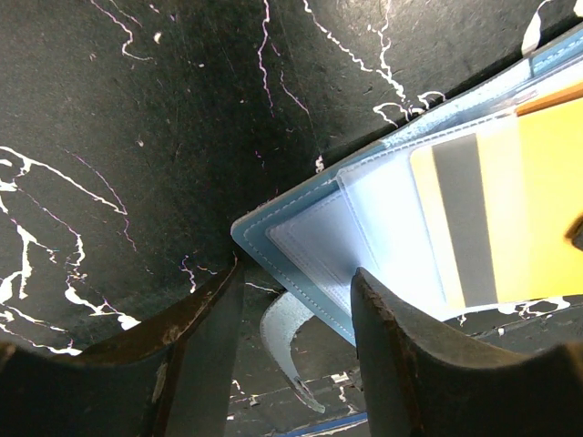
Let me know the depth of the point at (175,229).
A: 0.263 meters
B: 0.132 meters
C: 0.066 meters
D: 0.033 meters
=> B
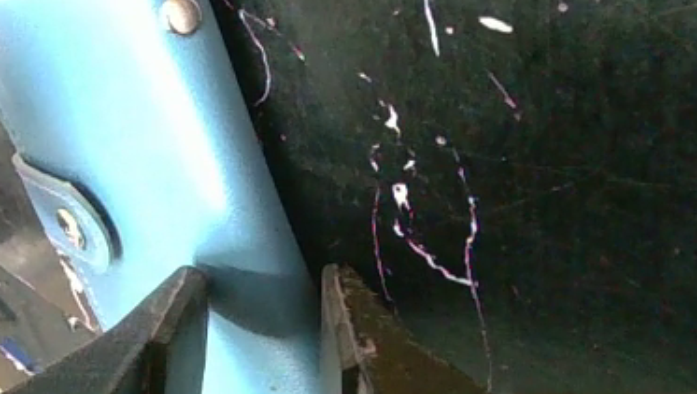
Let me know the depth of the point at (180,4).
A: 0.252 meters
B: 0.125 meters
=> B
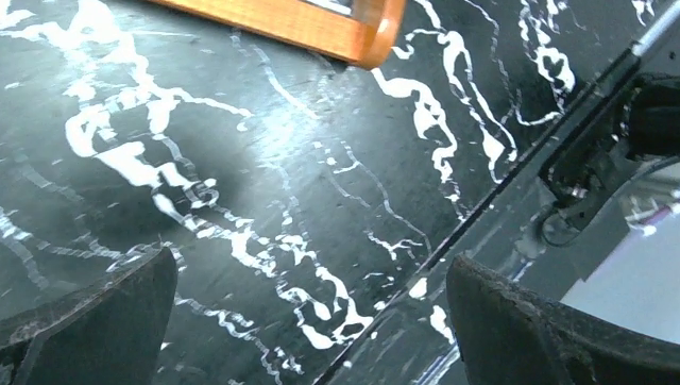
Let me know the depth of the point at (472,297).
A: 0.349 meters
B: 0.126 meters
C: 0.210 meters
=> B
